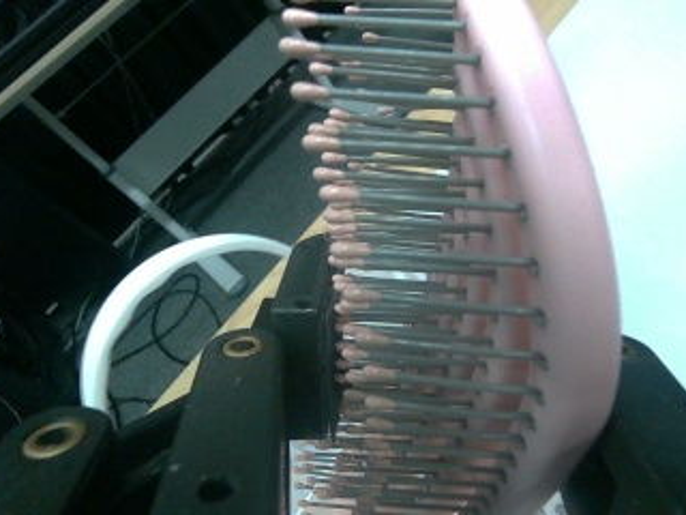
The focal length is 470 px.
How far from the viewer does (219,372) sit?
0.069 m

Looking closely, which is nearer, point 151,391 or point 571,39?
point 571,39

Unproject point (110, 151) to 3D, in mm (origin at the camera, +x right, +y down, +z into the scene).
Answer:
(-748, -342, 1518)

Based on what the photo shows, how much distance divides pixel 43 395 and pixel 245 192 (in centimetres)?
91.2

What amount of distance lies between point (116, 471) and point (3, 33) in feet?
4.983

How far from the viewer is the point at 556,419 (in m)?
0.060

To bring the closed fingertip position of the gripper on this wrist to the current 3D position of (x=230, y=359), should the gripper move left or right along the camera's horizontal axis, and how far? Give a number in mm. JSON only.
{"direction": "left", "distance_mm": 30}

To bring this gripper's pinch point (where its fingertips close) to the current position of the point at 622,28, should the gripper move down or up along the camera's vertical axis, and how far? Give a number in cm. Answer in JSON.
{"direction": "up", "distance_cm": 17.5}

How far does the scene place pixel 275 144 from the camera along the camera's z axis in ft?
6.206

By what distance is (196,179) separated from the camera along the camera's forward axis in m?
2.043

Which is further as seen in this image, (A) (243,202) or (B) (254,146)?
(B) (254,146)

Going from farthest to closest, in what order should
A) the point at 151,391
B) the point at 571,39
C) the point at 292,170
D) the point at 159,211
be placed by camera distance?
the point at 292,170
the point at 159,211
the point at 151,391
the point at 571,39

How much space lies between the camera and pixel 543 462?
65 mm

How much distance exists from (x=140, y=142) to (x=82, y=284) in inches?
20.83

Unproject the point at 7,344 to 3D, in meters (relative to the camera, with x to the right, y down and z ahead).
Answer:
(-1.014, 0.263, 1.431)

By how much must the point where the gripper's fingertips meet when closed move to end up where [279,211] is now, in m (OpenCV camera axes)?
(-0.226, -0.164, 1.478)

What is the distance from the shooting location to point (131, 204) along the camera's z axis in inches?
66.59

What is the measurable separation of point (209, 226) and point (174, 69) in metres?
0.552

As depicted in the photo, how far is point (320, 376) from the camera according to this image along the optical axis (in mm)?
82

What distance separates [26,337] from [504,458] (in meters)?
1.779

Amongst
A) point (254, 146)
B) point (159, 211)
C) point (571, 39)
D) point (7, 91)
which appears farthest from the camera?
point (254, 146)

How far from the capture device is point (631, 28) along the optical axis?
32.7 centimetres

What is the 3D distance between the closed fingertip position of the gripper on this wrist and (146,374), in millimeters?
1477

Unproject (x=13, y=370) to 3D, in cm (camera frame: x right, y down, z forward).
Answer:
(-96.1, 32.9, 138.2)

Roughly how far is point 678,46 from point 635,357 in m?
0.322

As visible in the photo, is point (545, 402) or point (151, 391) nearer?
point (545, 402)

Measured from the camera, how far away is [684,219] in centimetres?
22.7
